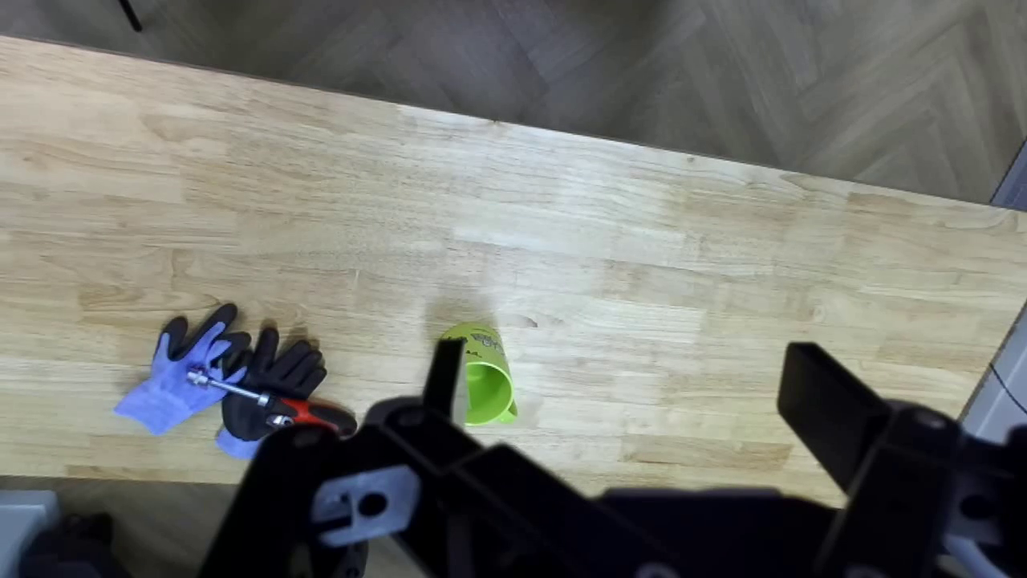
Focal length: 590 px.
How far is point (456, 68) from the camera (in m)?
1.28
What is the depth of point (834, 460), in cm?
13.4
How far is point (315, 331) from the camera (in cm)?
70.0
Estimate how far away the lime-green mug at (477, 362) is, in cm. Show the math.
Real span ≈ 12.3 cm
Edges: (467, 322), (494, 421)
Apparent span = √((494 - 467)² + (421 - 322)²) = 103 px
Distance = focal length · real span / apparent span = 590 · 12.3 / 103 = 70.5 cm
